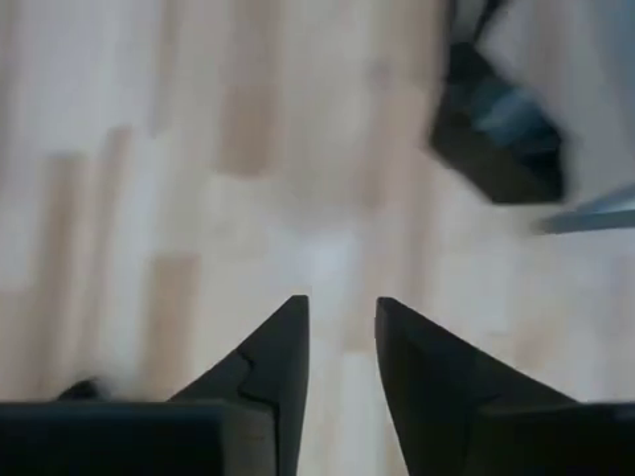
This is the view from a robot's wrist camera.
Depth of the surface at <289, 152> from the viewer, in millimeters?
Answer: 377 mm.
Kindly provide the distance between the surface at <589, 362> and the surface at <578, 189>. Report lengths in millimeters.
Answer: 180 mm.
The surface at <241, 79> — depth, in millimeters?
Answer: 369 mm.
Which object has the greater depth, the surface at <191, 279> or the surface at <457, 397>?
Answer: The surface at <191, 279>.
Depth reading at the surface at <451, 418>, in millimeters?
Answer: 65 mm.
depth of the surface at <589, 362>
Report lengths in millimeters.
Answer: 446 mm.
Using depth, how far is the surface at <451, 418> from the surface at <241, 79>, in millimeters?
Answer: 356 mm.
